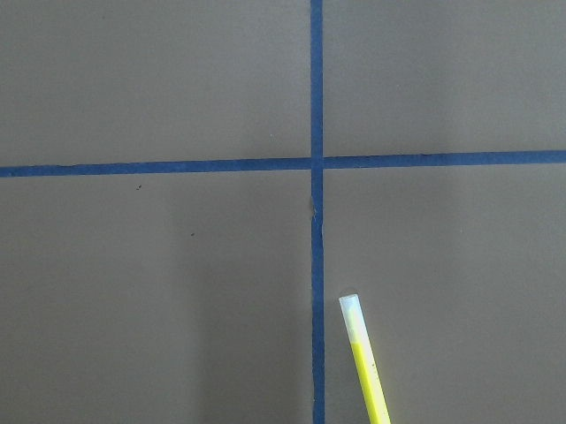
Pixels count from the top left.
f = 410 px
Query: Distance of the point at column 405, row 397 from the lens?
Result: 13.2 inches.
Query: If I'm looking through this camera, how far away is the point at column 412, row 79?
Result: 13.3 inches.
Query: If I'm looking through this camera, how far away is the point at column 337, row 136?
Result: 13.6 inches.
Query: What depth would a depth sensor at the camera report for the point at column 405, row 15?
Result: 13.3 inches.
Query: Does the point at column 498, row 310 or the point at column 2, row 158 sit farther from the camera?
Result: The point at column 2, row 158.
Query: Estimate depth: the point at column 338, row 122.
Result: 13.6 inches.
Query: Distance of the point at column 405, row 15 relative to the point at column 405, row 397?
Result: 12.4 inches.
